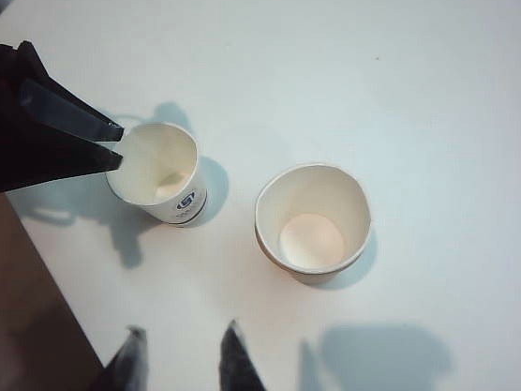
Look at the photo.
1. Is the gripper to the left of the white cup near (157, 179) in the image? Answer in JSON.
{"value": false}
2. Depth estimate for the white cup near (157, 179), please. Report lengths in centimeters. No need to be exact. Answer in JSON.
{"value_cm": 40}
